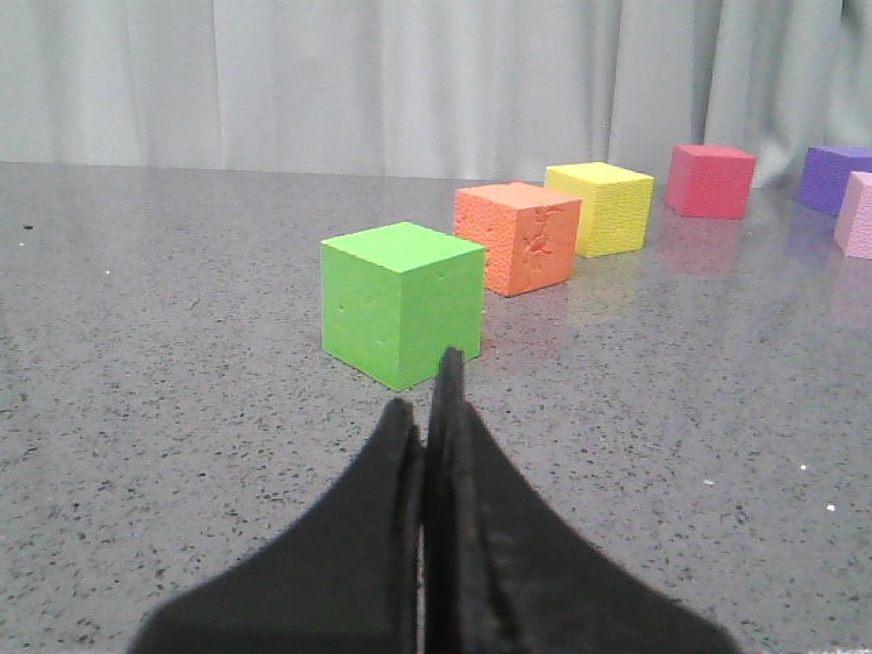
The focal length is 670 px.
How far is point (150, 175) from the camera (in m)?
0.729
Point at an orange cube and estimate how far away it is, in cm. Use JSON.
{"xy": [525, 224], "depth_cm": 42.4}
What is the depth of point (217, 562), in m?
0.216
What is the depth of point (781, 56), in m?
0.746
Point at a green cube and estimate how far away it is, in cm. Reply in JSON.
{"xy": [403, 282], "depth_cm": 30.0}
